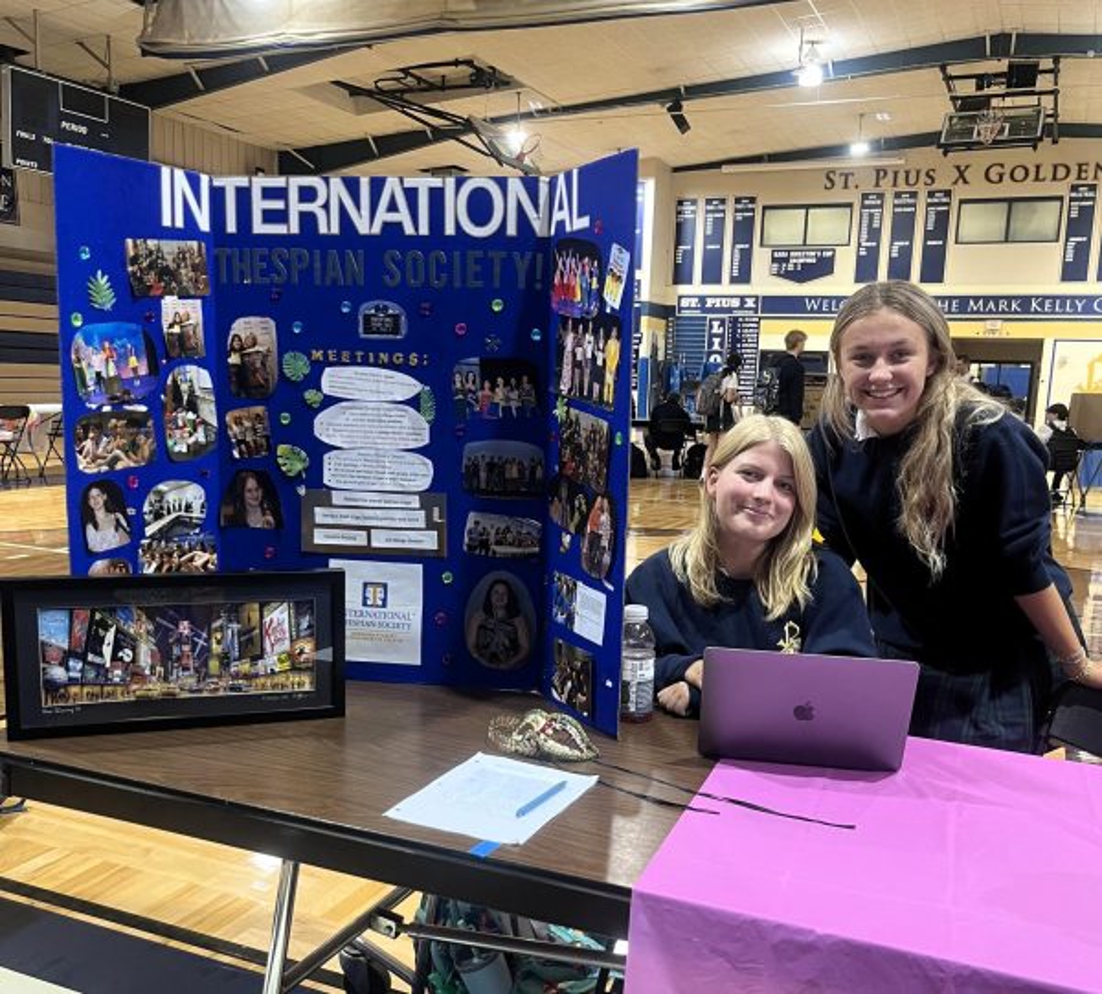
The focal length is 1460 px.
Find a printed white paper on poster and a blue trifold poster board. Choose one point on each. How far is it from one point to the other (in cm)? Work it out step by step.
Printed white paper on poster: at (371, 425), depth ≈ 238.6 cm
Blue trifold poster board: at (364, 401), depth ≈ 238.2 cm
Gap across the image ≈ 4.0 cm
Depth gap = 238.6 − 238.2 = 0.4 cm
Distance = √(gap across the image² + depth gap²) = √(4.0² + 0.4²) = 4.0 cm
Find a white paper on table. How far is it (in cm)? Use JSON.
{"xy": [493, 800], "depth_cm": 196.9}
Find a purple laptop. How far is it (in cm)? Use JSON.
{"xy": [807, 708], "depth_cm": 203.7}
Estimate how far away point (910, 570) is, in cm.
244.2
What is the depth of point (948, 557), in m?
2.40
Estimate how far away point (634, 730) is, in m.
2.21
